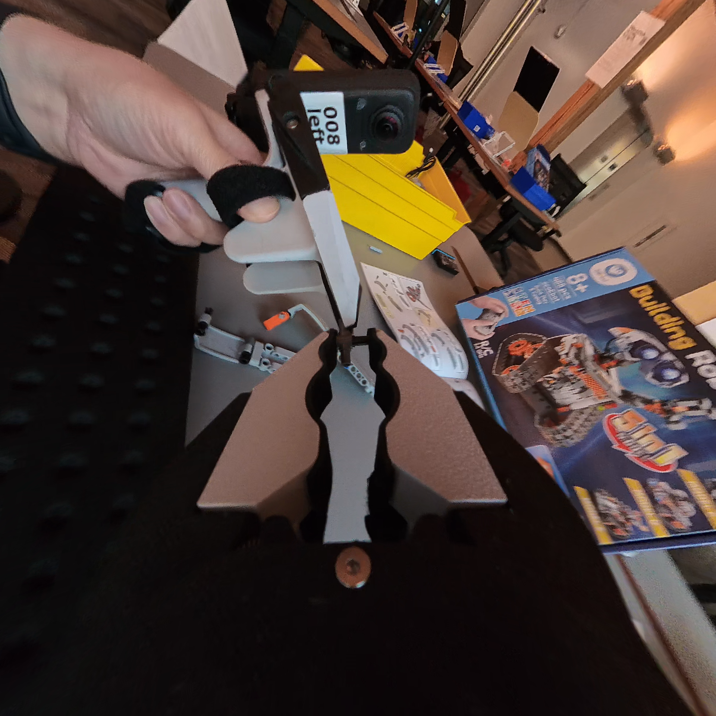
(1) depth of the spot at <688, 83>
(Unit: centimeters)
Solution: About 452.6 cm.
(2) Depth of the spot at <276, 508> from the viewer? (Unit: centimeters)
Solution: The camera is 6.5 cm from the spot at <276, 508>.
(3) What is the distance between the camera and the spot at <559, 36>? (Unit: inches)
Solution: Maybe 191.3 in.
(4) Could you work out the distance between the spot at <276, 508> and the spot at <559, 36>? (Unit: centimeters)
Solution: It's about 781.3 cm.
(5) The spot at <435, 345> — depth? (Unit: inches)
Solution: 15.2 in from the camera.
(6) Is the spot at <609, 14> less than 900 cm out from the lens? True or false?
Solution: true
